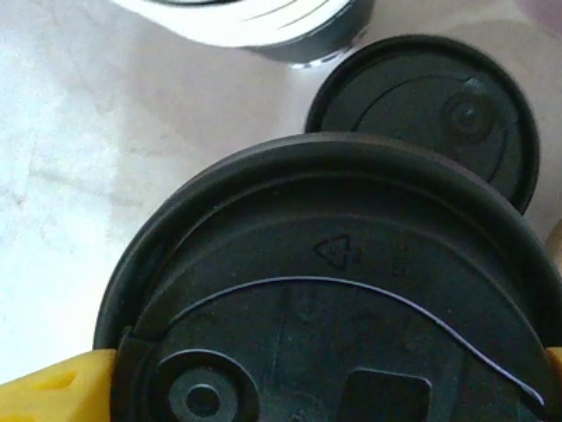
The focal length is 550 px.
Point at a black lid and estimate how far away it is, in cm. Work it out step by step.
Location: (431, 92)
Endpoints: (338, 70), (539, 145)
Size in pixels = sqrt((539 - 338)^2 + (145 - 70)^2) = 215 px
True size ≈ 7.5 cm
Depth = focal length * true size / size in pixels = 550 * 7.5 / 215 = 19.2 cm
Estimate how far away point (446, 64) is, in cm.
18.8
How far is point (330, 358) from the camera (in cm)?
8.4
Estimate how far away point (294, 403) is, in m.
0.086
